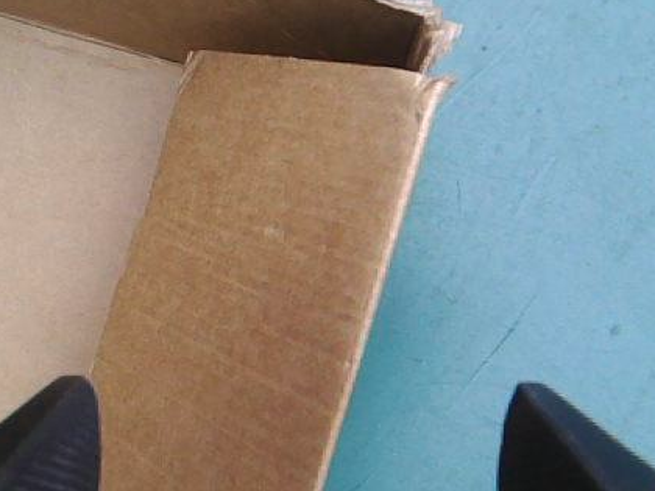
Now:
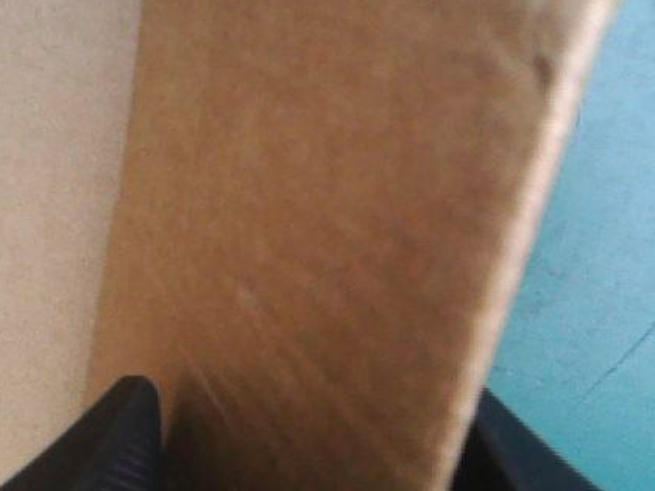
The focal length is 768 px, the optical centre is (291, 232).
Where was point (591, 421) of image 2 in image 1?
[475, 397]
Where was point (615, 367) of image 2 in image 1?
[487, 360]
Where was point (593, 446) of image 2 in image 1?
[477, 414]
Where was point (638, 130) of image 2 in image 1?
[492, 216]
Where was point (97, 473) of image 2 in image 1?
on the gripper
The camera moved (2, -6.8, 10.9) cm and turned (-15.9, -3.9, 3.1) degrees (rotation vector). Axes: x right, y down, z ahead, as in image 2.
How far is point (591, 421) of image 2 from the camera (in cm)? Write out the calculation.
Same point in image 1: (475, 397)
Lens distortion: small
With the camera's turn undone = (475, 397) rotated by (15.9, 3.9, -3.1) degrees = (530, 171)
Parallax in y = 171 - 421 = -250 px
Pixels from centre = 171 - 232 = -61 px
Depth = (focal length × move down - pixels from centre × move ahead) / parallax = (768 × (-6.8) - (-61) × 10.9) / (-250) = (-5222.4 - (-664.9)) / (-250) = -4557.5 / (-250) = 18.2 cm
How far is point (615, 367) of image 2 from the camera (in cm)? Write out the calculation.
Same point in image 1: (487, 360)
Lens distortion: small
With the camera's turn undone = (487, 360) rotated by (15.9, 3.9, -3.1) degrees = (544, 133)
Parallax in y = 133 - 367 = -234 px
Pixels from centre = 133 - 232 = -99 px
Depth = (focal length × move down - pixels from centre × move ahead) / parallax = (768 × (-6.8) - (-99) × 10.9) / (-234) = (-5222.4 - (-1079.1)) / (-234) = -4143.3 / (-234) = 17.7 cm
